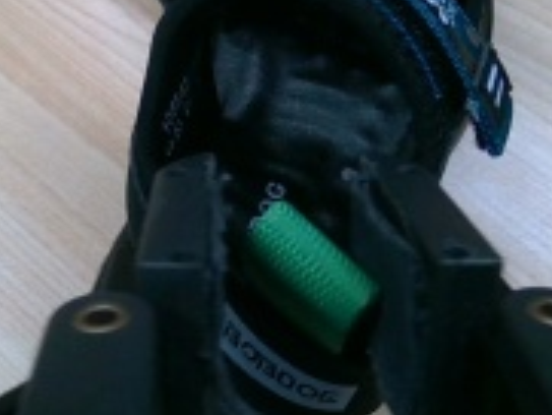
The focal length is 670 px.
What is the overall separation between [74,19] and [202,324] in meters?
0.169

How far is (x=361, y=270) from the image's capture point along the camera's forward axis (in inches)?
3.65

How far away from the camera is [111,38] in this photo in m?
0.210

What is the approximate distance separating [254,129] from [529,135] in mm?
116

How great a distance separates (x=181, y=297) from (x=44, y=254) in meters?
0.130

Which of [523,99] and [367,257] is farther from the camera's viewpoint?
[523,99]

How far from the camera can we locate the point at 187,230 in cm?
7.7

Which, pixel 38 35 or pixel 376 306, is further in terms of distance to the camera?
pixel 38 35

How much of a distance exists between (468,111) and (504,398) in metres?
0.066

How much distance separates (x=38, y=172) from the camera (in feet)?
0.641

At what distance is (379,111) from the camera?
0.384 ft

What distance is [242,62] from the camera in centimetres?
12.0

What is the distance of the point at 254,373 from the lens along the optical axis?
0.098 meters

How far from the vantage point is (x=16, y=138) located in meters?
0.199

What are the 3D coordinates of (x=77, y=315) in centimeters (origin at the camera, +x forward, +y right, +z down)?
(6.7, -2.0, 1.1)

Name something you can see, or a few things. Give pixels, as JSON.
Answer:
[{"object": "black sandal", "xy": [318, 99]}]

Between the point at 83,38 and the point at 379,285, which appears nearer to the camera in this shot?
the point at 379,285

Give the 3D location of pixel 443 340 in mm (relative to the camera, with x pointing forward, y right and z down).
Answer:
(75, 18, 14)
